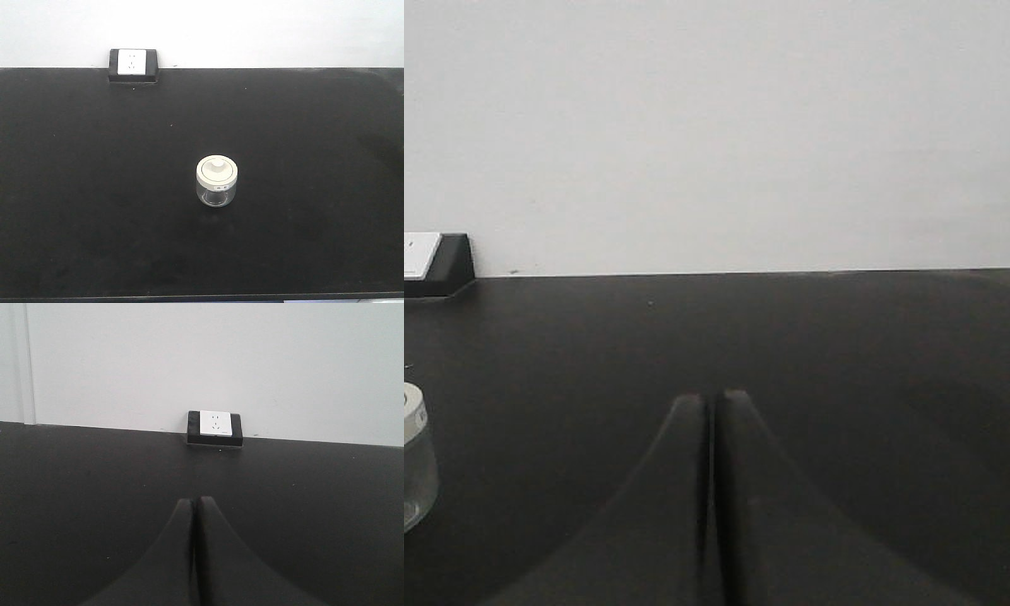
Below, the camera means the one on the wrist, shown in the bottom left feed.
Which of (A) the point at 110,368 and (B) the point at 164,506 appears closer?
(B) the point at 164,506

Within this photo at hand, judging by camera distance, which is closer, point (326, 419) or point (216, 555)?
point (216, 555)

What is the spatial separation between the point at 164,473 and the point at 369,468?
488 millimetres

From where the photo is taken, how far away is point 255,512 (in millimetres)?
515

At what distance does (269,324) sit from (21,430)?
0.69m

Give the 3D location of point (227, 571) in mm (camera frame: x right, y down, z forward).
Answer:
(7, 29, 70)

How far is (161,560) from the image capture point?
7.5 centimetres

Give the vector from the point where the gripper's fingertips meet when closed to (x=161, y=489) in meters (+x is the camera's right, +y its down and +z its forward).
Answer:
(-0.060, 0.059, 0.440)

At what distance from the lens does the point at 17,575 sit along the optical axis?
1.137ft

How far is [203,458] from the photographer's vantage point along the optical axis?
2.375 ft

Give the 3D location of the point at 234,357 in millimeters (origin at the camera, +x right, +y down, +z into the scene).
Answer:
(106, -224, 834)

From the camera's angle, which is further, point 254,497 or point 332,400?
point 332,400

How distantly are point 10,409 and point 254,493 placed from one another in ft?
2.29

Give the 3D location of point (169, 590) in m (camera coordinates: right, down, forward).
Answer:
(-0.005, 0.030, 0.062)

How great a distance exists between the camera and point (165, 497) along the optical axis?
1.767 feet

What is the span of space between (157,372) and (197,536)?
77.4 centimetres

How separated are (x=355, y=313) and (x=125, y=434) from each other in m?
0.68

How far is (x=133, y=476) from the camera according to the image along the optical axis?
1.984 feet

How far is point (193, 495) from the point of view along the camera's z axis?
551 mm

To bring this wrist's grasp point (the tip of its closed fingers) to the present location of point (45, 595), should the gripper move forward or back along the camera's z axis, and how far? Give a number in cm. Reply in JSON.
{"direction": "forward", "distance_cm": 20.3}

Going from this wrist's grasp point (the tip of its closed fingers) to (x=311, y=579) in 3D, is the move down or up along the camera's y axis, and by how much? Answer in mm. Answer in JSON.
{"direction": "down", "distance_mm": 137}

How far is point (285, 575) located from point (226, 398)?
22.34 inches

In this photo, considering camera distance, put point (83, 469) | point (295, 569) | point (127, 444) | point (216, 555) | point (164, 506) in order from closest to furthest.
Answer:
1. point (216, 555)
2. point (295, 569)
3. point (164, 506)
4. point (83, 469)
5. point (127, 444)

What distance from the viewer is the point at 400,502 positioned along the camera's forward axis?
59.1 cm

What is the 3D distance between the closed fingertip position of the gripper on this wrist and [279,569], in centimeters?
31.7

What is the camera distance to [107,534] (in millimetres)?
429

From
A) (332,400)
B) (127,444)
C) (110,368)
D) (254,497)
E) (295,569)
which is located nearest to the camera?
(295,569)
